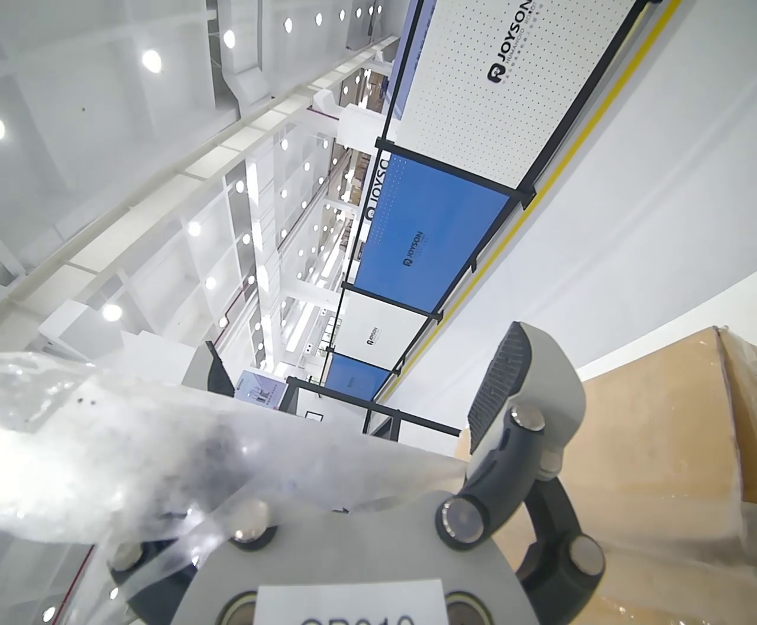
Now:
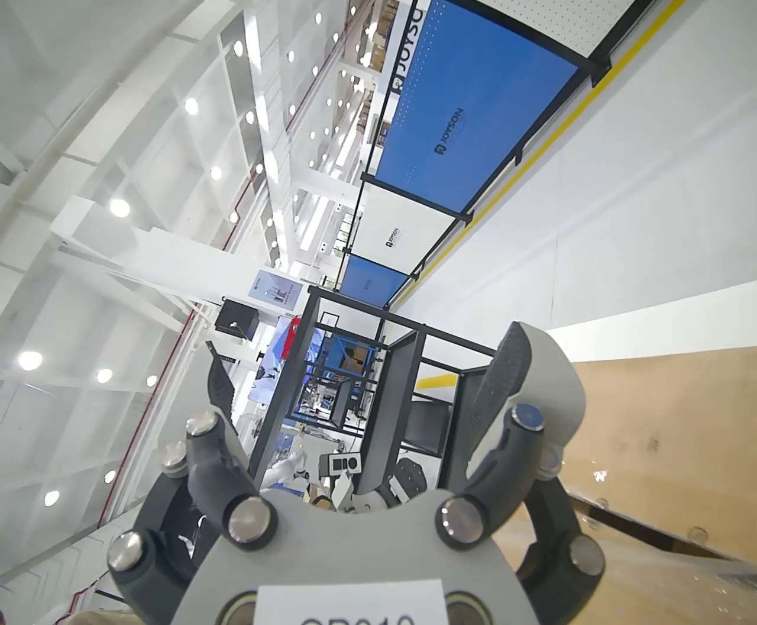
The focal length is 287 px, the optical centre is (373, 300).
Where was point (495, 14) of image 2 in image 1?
[441, 163]
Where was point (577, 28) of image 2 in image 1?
[504, 169]
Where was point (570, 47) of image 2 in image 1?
[501, 182]
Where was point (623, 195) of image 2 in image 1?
[562, 289]
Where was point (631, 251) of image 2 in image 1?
[578, 336]
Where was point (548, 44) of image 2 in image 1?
[485, 181]
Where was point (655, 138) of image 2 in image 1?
[577, 243]
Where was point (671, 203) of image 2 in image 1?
[600, 292]
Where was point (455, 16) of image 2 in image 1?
[411, 166]
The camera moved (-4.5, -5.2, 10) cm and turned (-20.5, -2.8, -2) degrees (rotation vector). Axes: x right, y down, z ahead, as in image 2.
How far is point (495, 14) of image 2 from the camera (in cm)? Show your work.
Same point in image 1: (441, 163)
Lens distortion: too large to triangulate
Depth ≈ 150.6 cm
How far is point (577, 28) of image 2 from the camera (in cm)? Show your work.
Same point in image 1: (504, 169)
Lens distortion: too large to triangulate
Depth ≈ 144.7 cm
